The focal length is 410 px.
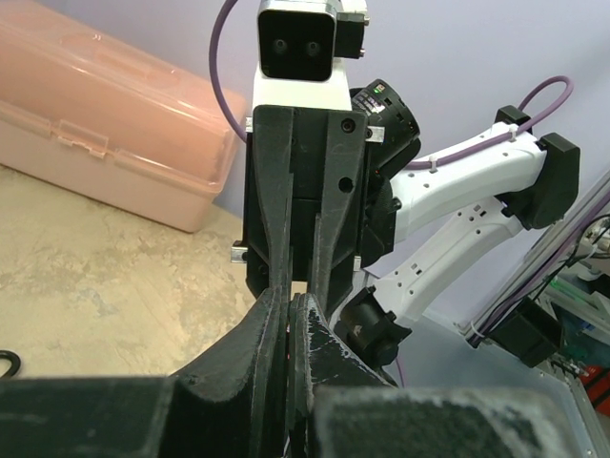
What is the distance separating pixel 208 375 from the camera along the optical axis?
0.243ft

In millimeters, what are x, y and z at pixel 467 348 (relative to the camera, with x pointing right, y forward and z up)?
(331, 821, -243)

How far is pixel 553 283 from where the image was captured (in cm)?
129.3

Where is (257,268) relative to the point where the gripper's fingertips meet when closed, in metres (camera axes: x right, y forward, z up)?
(-0.021, 0.078, 0.004)

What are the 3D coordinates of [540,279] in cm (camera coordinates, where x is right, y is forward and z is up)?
(44.2, 75.2, -9.4)

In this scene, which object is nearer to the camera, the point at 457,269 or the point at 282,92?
the point at 282,92

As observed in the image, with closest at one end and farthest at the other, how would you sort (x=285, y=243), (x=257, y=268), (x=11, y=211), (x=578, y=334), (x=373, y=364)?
1. (x=285, y=243)
2. (x=257, y=268)
3. (x=373, y=364)
4. (x=11, y=211)
5. (x=578, y=334)

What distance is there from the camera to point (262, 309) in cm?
11.8

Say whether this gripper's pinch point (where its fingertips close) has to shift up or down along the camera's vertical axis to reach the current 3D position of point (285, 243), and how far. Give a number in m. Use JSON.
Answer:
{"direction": "up", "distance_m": 0.019}

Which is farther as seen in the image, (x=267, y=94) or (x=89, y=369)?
(x=89, y=369)

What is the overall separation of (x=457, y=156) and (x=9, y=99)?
2.014 feet

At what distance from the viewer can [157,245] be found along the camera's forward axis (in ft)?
2.21

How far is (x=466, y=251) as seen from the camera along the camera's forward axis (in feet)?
1.60

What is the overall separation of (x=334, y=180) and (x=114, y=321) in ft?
1.43

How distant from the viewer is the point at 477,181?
0.40 m

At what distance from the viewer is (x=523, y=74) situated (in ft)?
2.13

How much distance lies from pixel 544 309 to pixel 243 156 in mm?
726

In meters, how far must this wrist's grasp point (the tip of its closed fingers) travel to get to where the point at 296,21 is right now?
0.15

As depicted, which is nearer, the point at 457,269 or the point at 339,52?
the point at 339,52

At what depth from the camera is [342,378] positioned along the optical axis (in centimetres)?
7.3

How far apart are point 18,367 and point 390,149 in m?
0.43

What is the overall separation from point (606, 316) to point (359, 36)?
1393 mm

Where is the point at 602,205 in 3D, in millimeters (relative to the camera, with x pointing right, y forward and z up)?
(502, 674, 39)

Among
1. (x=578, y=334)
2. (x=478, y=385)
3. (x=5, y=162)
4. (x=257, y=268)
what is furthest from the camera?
(x=578, y=334)

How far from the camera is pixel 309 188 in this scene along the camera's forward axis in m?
0.22

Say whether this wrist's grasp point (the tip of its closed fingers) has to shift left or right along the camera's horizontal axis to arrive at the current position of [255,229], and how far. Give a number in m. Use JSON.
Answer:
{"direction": "left", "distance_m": 0.022}
